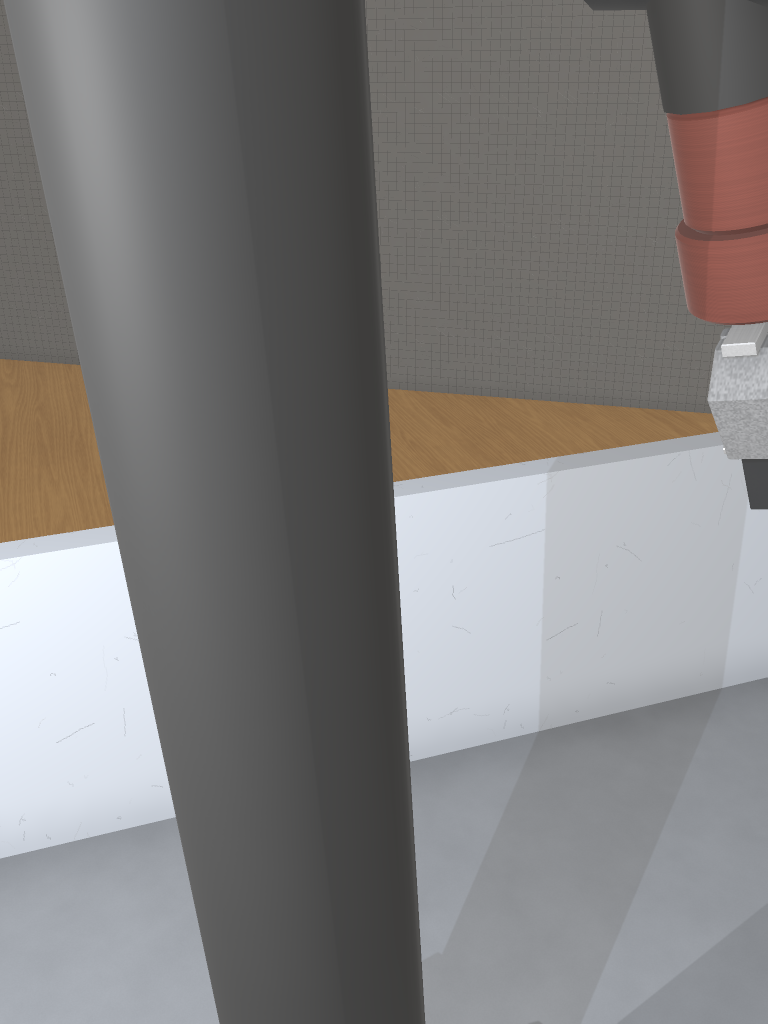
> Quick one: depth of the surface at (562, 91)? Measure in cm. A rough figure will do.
296
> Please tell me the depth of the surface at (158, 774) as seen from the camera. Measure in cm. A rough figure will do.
62
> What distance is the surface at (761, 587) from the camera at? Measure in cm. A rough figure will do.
72
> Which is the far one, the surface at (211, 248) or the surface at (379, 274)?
surface at (379, 274)
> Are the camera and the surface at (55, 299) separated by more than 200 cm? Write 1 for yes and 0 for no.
1
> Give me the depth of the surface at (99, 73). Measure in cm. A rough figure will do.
15
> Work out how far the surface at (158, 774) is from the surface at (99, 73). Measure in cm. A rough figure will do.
53
